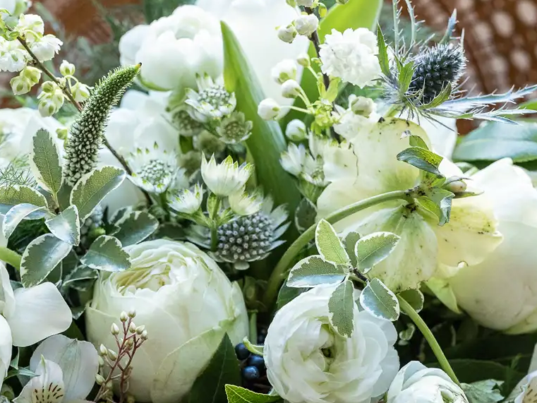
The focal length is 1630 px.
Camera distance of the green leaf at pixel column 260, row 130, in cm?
67.9 cm
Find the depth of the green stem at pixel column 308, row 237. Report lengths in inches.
25.4 in
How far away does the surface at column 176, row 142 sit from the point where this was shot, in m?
0.689 m
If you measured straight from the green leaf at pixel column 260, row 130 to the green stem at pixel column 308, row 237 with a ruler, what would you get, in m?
0.062 m
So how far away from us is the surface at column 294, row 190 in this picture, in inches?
26.9 in
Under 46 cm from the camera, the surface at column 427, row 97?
no
